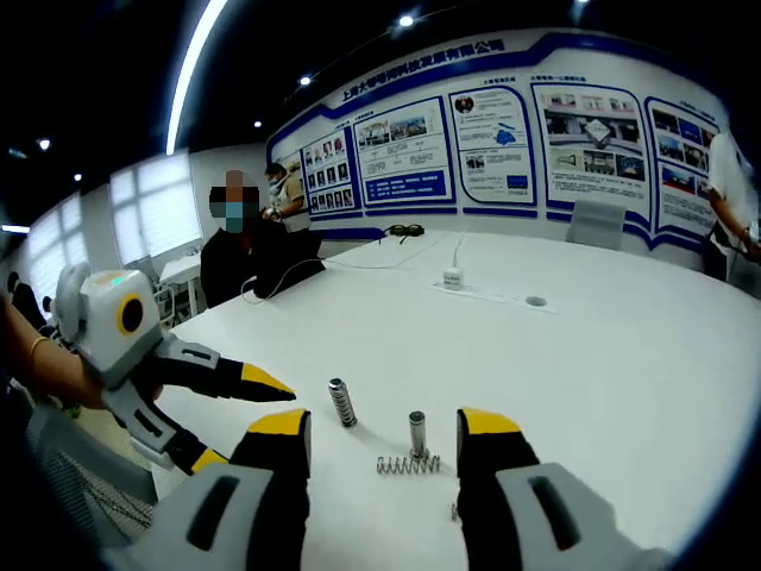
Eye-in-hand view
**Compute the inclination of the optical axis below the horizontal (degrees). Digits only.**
21

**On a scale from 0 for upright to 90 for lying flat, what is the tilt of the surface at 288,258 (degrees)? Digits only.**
27

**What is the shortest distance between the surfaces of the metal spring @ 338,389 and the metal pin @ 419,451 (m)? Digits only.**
0.067

